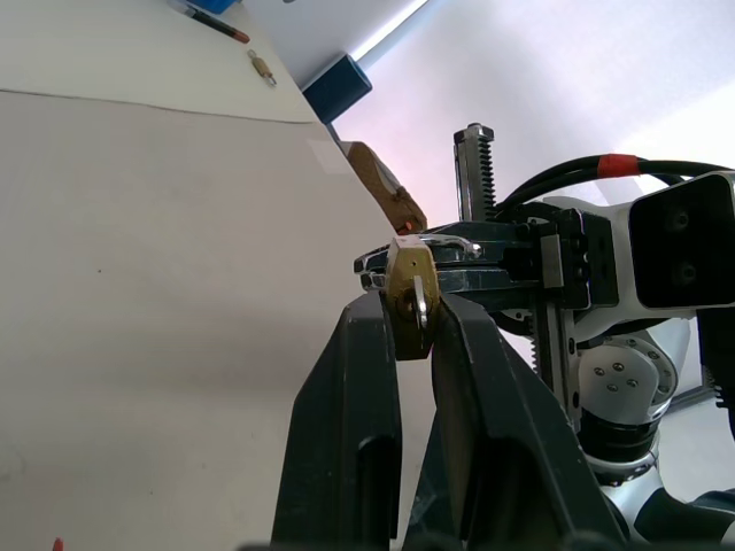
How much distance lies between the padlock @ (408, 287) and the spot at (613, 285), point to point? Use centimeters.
About 10.7 centimeters.

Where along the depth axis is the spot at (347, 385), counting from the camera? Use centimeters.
About 6.6 centimeters.

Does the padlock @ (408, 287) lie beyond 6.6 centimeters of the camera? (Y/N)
Y.

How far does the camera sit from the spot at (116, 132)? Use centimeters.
About 31.0 centimeters.

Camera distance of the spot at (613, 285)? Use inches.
About 6.5 inches.

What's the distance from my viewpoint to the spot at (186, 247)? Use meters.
About 0.306 meters.

